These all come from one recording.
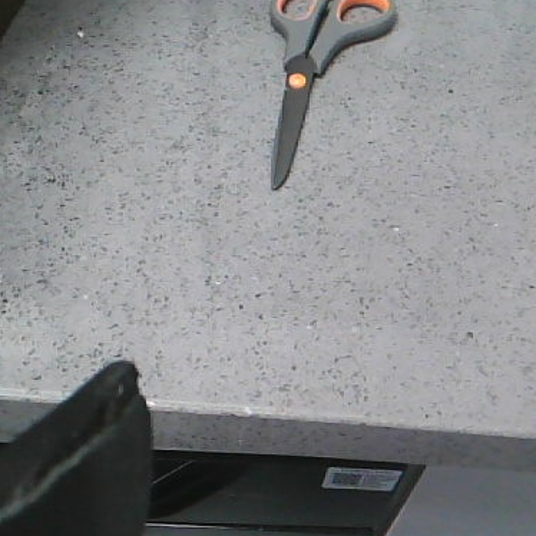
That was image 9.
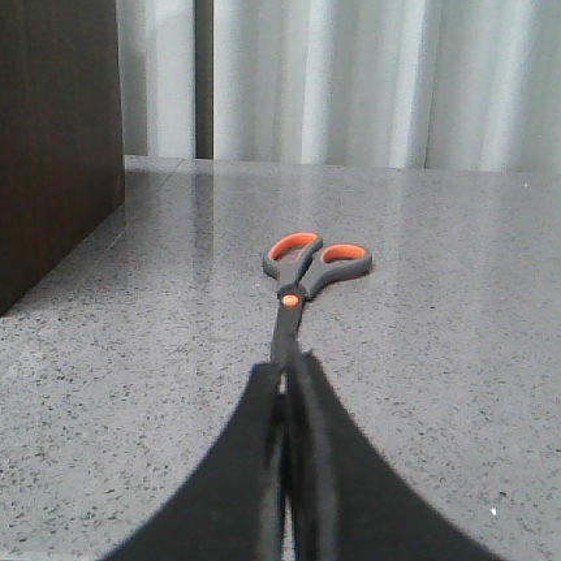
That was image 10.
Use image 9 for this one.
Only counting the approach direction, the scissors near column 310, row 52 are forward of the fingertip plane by 33.3 cm.
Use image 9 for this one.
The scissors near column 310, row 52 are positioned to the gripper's left.
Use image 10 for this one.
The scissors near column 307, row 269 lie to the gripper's right.
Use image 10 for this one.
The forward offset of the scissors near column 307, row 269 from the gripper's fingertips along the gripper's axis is 32.5 cm.
